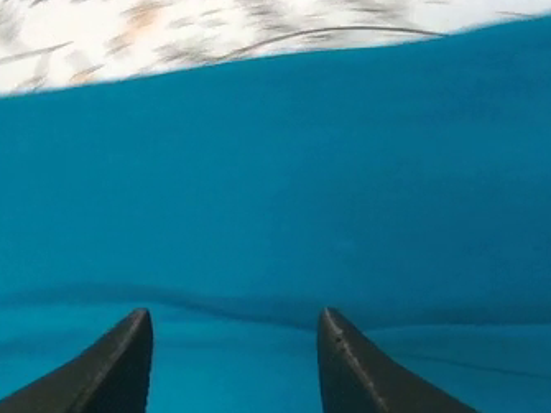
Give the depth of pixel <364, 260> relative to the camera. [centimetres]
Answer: 21.7 centimetres from the camera.
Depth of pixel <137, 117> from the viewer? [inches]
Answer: I'd say 10.1 inches.
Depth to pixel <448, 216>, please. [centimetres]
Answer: Depth: 20.5 centimetres.
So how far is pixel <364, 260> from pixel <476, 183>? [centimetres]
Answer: My estimate is 4.3 centimetres.
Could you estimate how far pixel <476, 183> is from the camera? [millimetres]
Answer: It's roughly 202 millimetres from the lens.
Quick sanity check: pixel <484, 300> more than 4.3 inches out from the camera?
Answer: yep
